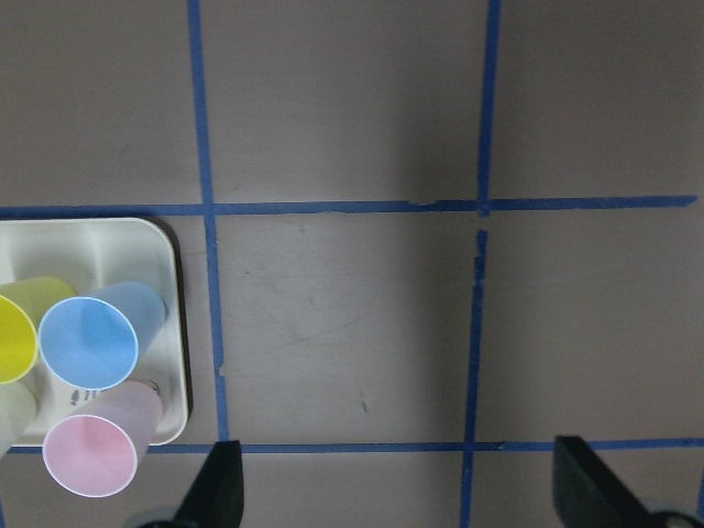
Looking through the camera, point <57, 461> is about 41 cm away.
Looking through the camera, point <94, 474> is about 42 cm away.
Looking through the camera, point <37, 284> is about 43 cm away.
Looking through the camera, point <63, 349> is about 40 cm away.
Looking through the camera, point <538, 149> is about 43 cm away.
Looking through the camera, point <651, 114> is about 43 cm away.
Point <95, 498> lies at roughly 52 cm from the camera.
